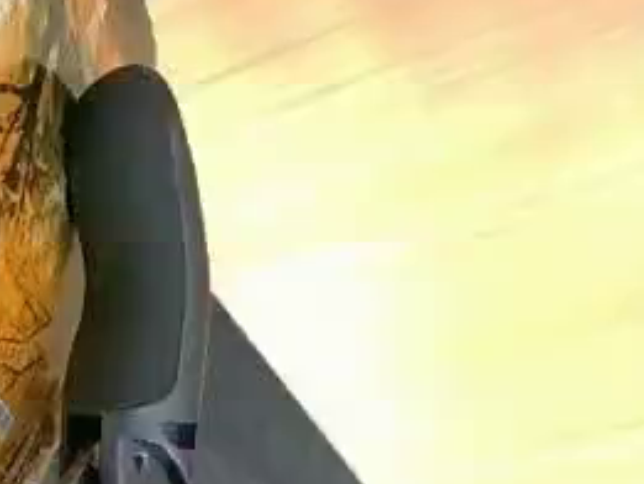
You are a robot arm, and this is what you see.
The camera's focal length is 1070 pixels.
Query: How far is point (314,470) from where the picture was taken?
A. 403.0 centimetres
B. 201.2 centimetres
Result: B
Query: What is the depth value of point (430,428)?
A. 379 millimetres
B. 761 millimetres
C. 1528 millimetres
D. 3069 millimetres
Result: A
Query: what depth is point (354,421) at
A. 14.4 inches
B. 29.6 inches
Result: A
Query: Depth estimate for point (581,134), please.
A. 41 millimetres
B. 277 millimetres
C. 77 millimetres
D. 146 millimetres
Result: B
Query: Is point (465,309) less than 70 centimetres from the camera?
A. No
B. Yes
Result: B
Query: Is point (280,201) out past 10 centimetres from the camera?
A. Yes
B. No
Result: A
